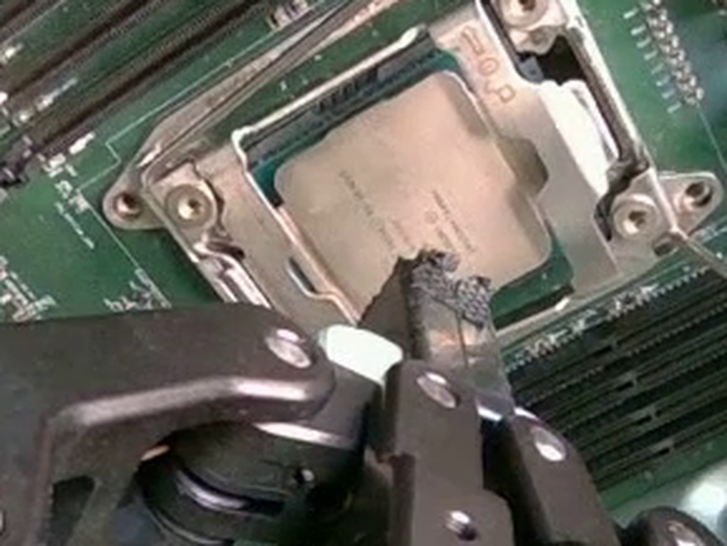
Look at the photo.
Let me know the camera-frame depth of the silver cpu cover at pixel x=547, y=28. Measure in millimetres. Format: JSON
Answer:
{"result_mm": 176}
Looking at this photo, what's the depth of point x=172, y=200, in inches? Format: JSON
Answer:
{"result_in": 7.3}
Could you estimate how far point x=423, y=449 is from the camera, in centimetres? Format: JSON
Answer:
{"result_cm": 10.4}
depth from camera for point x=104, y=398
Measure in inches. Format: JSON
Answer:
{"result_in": 3.5}
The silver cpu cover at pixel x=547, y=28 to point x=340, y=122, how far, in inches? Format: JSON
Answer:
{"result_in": 1.5}
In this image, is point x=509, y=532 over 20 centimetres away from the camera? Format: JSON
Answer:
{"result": false}
